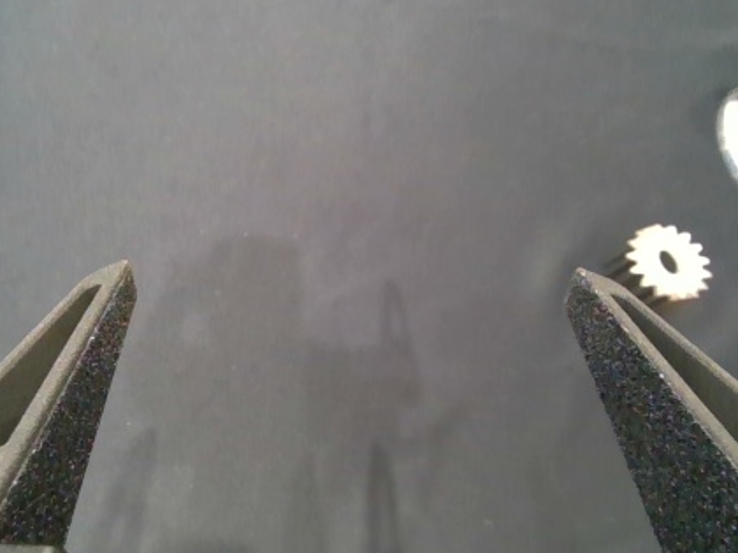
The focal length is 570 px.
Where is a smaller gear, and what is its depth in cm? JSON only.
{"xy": [661, 271], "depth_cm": 28.5}
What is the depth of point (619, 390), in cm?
10.4
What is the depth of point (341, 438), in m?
0.25
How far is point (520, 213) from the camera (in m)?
0.32
